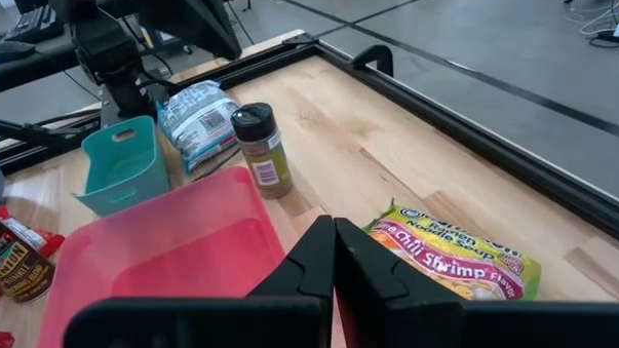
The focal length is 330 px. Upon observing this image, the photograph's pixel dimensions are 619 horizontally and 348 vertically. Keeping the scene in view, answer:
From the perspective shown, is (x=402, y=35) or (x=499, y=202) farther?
(x=402, y=35)

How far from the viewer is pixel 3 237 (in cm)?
31.1

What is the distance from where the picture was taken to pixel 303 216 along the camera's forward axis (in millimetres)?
371

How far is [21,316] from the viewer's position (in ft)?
1.093

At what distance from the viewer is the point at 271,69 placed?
669mm

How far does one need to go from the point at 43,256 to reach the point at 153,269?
12.5 cm

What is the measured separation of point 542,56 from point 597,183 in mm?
1234

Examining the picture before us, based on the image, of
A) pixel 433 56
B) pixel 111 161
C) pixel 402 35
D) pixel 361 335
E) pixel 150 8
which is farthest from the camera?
pixel 402 35

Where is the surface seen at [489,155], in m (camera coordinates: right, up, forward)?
(0.203, 0.021, 0.380)

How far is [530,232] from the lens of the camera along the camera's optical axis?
0.308 metres

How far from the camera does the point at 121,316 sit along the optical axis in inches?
1.32

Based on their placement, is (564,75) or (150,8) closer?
(150,8)

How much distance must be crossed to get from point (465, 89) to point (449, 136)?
6.403 ft

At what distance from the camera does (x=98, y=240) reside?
1.077 ft

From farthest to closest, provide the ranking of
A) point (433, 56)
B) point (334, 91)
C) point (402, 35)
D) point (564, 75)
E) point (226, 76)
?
point (402, 35)
point (433, 56)
point (564, 75)
point (226, 76)
point (334, 91)

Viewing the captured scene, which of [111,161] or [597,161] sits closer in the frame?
[111,161]

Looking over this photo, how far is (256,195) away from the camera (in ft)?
1.086

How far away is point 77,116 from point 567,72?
254.3 cm

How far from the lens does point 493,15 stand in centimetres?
289.9

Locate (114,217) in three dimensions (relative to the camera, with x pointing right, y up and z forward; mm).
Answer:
(-192, -42, 323)

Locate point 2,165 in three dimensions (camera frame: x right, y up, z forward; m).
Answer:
(-0.513, 0.014, 0.542)

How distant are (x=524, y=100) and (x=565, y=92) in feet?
0.733

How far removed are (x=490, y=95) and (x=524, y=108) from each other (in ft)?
0.688
